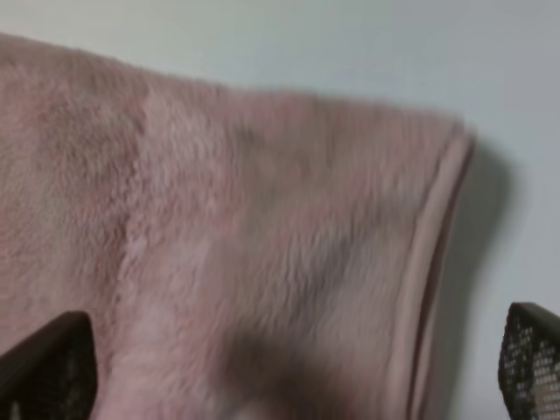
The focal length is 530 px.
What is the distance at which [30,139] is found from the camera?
0.632 ft

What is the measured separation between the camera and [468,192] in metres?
0.185

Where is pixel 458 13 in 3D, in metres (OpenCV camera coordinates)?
(0.063, -0.072, 0.195)

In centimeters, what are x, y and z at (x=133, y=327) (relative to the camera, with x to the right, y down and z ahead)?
(-5.0, 3.9, 18.0)

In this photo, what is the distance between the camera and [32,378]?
0.086 metres

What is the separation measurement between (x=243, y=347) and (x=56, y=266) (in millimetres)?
75

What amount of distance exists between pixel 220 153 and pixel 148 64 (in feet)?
0.172

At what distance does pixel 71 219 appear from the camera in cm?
18.9

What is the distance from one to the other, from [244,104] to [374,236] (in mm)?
64

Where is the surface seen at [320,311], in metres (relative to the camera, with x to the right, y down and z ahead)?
(0.012, 0.032, 0.170)

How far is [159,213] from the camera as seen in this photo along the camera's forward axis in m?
0.184

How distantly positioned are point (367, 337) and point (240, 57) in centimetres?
11.2

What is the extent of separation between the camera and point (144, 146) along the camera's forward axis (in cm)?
18.8

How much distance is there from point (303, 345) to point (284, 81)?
0.096 m

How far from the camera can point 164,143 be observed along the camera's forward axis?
185 mm

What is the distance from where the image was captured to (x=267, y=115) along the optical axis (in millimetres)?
186

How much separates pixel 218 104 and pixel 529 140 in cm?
10.9

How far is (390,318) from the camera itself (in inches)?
6.69
